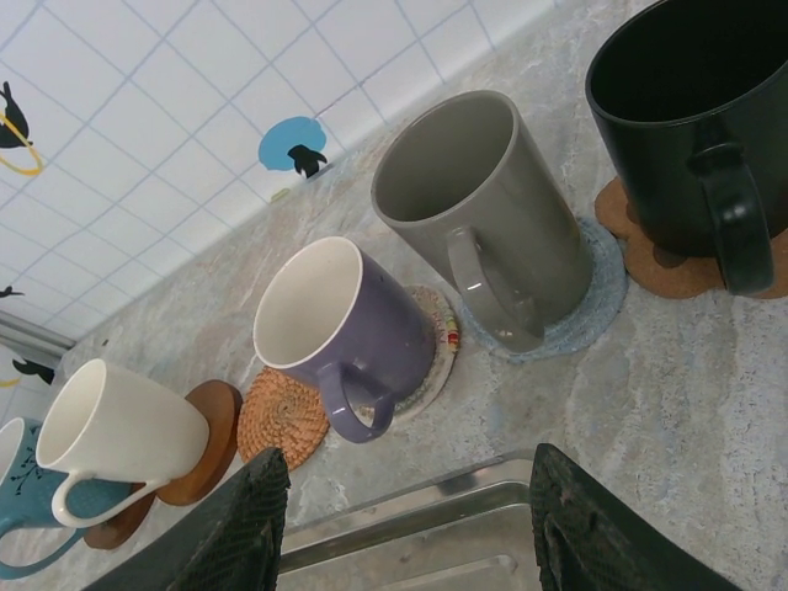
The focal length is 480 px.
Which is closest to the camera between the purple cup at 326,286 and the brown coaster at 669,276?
brown coaster
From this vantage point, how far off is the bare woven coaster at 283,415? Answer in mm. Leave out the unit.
377
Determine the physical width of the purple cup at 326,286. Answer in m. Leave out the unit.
0.079
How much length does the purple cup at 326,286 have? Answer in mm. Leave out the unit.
115
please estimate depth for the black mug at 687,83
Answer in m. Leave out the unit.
0.231
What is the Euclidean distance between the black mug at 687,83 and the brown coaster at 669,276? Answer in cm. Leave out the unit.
9.5
